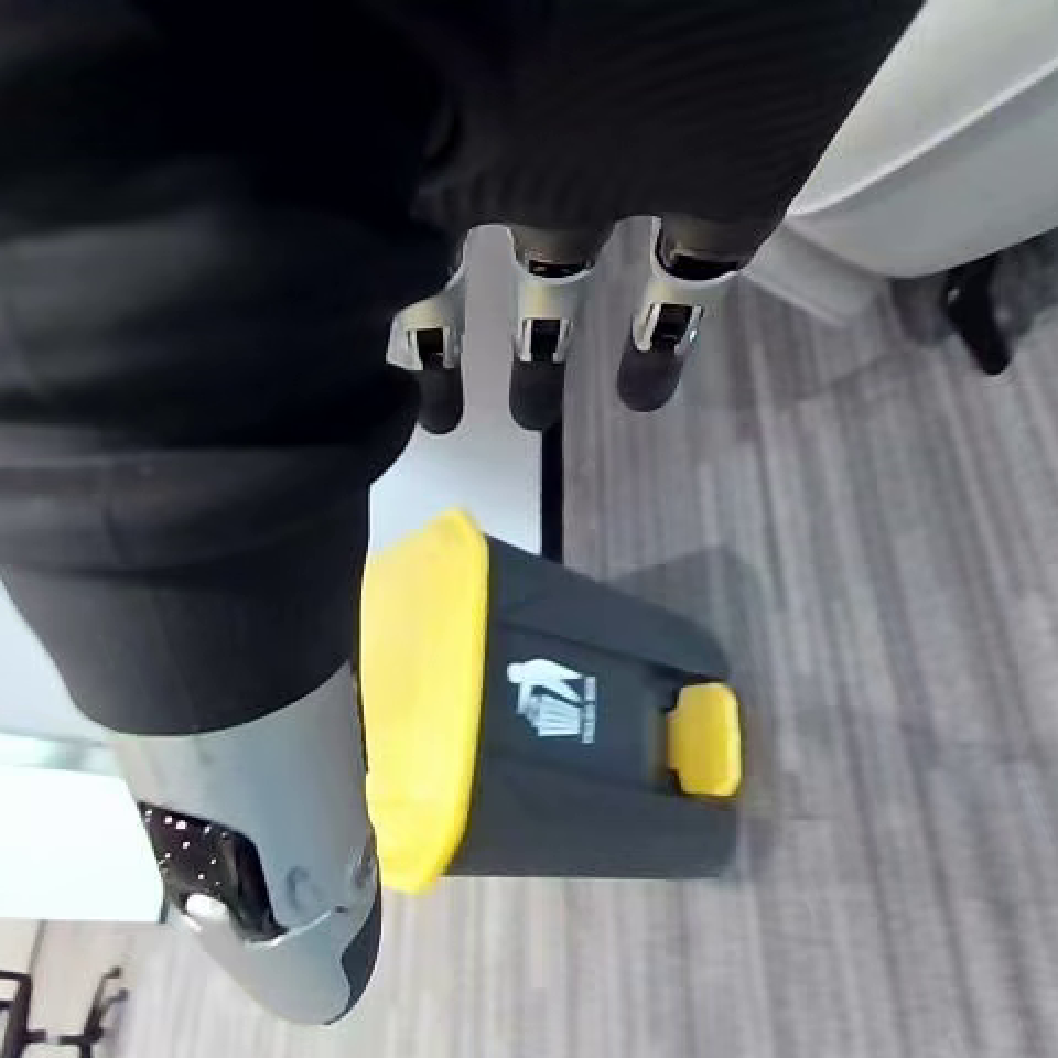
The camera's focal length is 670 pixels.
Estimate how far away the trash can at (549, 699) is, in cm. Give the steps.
True size ≈ 29.7 cm
Opposite edges: (541, 558), (559, 873)
Size in pixels = √((559 − 541)² + (873 − 558)²) = 316 px
Distance from the camera = focal length × true size ÷ size in pixels = 670 × 29.7 ÷ 316 = 63.0 cm
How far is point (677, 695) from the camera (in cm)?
75.4
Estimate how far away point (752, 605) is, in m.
0.74
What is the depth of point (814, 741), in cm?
64.4
